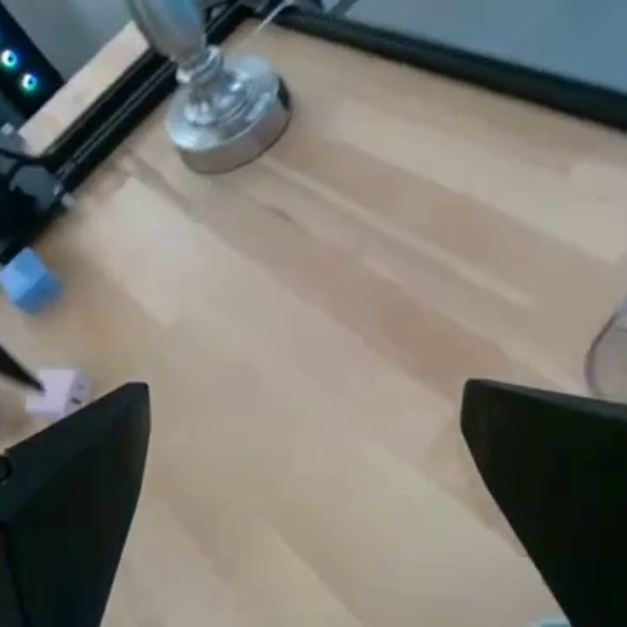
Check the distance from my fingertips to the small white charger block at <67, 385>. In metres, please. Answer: The gap between the jaw tips and the small white charger block at <67, 385> is about 0.416 m.
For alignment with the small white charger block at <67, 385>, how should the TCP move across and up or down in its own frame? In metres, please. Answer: To line the gripper up with the small white charger block at <67, 385> in its own frame, it should move 0.177 m to the left and 0.174 m down.
